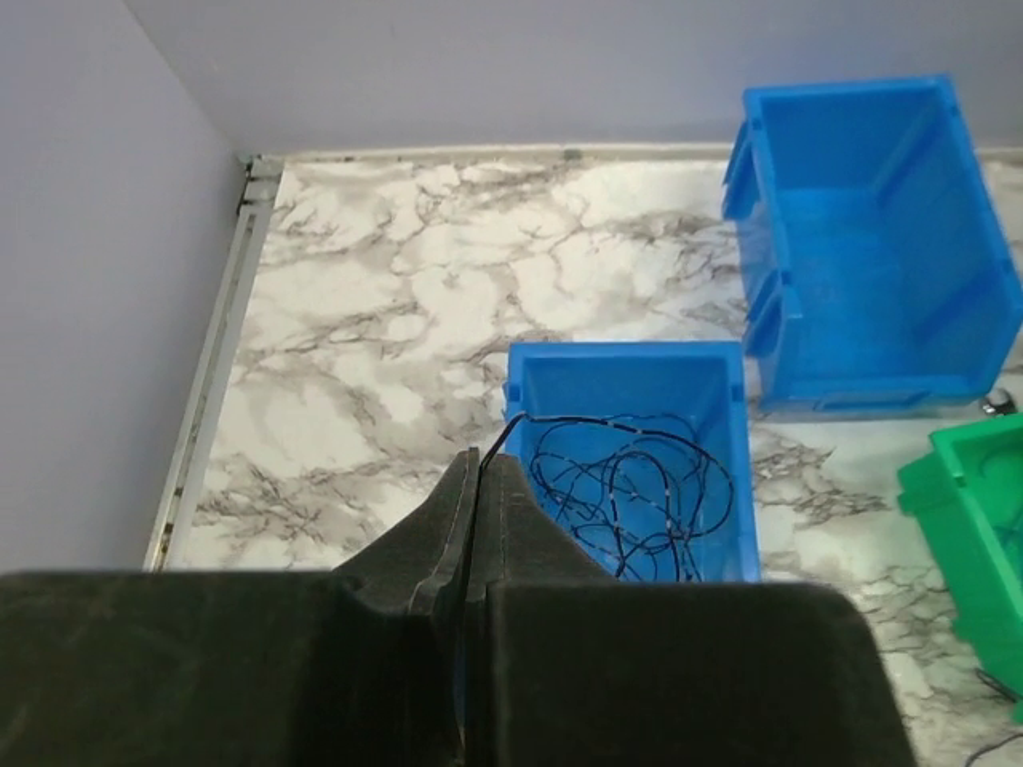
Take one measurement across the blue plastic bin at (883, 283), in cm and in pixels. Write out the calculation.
Real size ≈ 25.0 cm
Opposite edges: (844, 83), (899, 410)
Apparent size = √((899 − 844)² + (410 − 83)²) = 332 px
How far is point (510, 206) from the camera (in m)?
0.60
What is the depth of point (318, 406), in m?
0.54
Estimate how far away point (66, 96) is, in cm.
45.6
